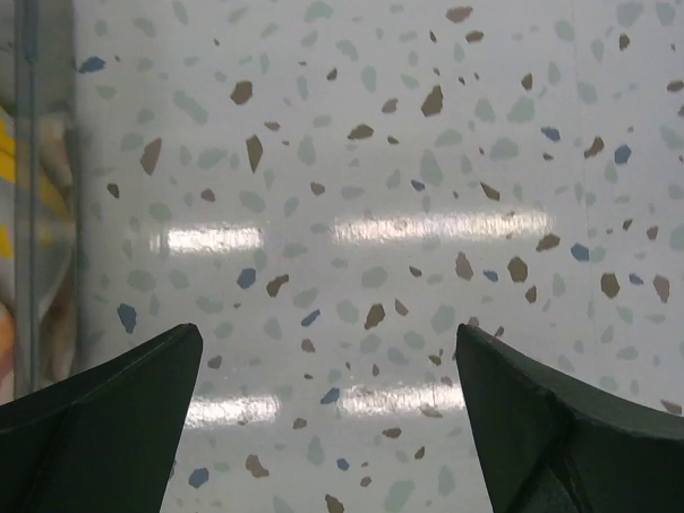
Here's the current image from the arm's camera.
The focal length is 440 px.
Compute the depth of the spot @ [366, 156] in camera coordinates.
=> ~32.3 cm
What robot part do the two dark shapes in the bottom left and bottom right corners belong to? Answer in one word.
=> gripper
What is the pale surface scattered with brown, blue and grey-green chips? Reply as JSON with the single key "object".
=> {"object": "speckled terrazzo-style surface"}
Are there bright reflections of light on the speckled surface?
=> Yes, there are several.
